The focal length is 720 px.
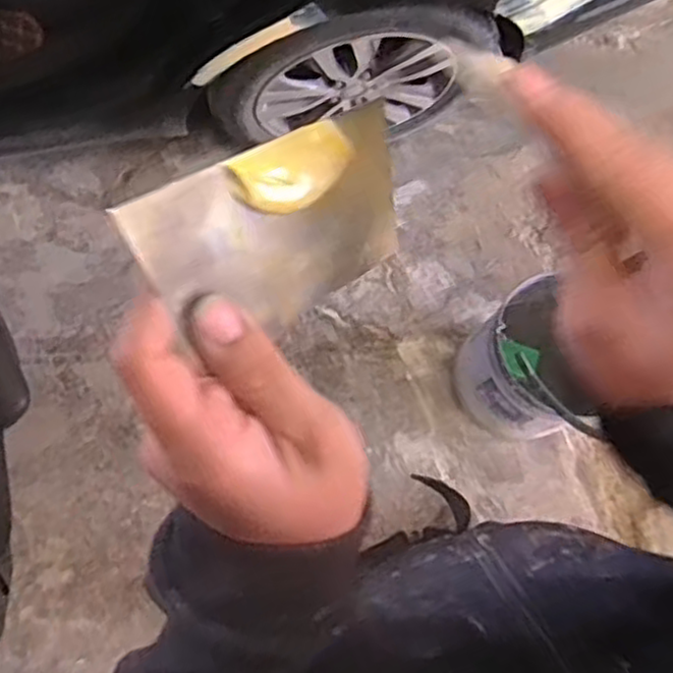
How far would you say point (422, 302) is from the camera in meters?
1.748

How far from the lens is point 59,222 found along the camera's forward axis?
1726mm

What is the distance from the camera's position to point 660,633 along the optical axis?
33.6 centimetres

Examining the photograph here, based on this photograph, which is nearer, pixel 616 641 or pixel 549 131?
pixel 549 131

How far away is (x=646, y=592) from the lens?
0.368 meters

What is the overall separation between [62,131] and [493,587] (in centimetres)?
145.5

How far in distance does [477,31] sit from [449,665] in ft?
4.303

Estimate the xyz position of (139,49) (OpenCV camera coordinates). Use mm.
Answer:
(-426, -621, 1455)

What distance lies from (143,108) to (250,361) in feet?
4.744

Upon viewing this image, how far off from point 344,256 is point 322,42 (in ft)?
3.752

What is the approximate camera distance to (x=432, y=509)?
1643mm

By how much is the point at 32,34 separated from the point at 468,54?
35.55 inches

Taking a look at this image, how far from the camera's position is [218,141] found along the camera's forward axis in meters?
1.771

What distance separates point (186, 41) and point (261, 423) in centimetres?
138.4

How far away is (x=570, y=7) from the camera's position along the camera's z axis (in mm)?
1358

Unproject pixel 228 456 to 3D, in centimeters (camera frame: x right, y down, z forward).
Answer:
(-3.8, 3.9, 24.9)

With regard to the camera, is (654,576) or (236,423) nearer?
(236,423)

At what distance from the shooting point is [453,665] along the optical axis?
34.3cm

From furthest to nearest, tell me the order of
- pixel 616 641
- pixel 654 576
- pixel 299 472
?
1. pixel 654 576
2. pixel 616 641
3. pixel 299 472

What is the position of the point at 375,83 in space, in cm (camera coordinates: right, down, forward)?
(8.1, -56.0, 154.5)

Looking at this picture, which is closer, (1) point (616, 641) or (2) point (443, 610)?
(1) point (616, 641)

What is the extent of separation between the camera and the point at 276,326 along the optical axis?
11.45 inches

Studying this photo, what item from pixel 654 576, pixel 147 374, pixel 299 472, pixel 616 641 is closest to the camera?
pixel 147 374
